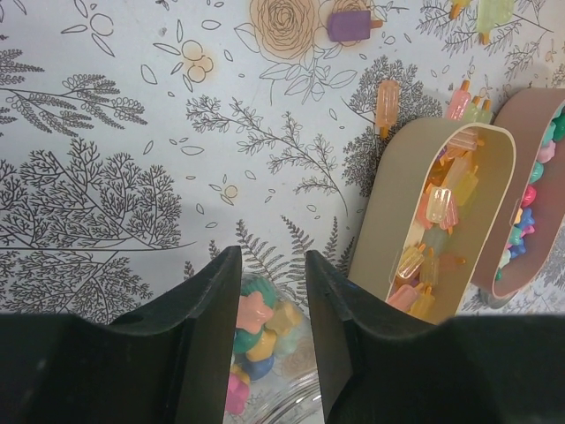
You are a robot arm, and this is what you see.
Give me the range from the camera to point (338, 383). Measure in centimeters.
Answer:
Maybe 7.8 cm.
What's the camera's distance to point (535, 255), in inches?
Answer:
13.9 in, roughly.
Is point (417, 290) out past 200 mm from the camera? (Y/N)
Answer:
Y
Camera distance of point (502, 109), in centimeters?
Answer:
About 28.0 cm.
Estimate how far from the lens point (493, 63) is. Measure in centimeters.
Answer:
Somewhere near 26.2 cm.
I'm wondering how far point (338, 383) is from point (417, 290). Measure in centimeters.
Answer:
Best guess: 23.4 cm.
